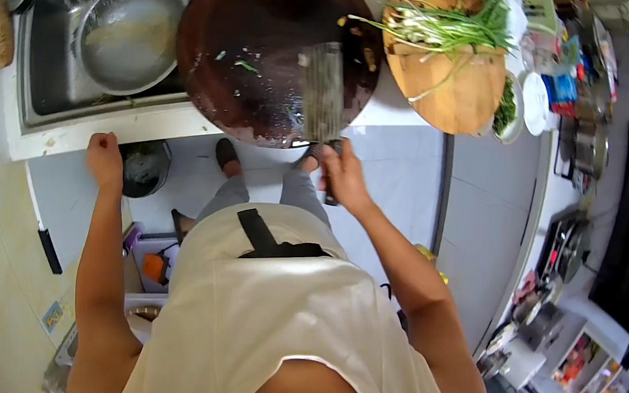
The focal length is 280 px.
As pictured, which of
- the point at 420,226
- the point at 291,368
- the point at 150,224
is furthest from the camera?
the point at 420,226

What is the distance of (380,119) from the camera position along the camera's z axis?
57.4cm

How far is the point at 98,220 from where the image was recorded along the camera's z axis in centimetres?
35.6

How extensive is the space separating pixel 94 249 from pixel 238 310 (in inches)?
10.85

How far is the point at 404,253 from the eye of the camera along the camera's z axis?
0.435 m

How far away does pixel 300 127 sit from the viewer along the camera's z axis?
0.504 metres

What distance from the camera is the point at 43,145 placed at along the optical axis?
403mm

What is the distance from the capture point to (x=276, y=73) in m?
0.464

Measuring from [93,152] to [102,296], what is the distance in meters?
0.250

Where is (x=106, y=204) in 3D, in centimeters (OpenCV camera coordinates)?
(-33.8, 1.8, 37.0)

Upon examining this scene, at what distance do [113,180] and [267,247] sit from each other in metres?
0.288

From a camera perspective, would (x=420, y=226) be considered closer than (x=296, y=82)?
No

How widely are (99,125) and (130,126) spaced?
85 millimetres

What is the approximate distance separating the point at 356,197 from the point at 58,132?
2.101ft

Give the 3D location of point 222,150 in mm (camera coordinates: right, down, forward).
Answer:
(-417, -210, 1228)

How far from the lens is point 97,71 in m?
0.471

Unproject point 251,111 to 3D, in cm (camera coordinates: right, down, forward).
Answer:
(-11.0, -15.1, 47.4)

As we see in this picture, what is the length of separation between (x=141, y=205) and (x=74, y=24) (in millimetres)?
964

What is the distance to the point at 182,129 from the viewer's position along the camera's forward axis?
485 mm

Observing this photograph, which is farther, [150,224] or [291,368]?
[150,224]

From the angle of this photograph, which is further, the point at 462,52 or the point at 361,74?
the point at 361,74

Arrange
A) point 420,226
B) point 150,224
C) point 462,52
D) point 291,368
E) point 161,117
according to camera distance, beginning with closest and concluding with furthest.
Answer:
point 291,368
point 462,52
point 161,117
point 150,224
point 420,226

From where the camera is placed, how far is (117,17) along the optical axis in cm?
44.7
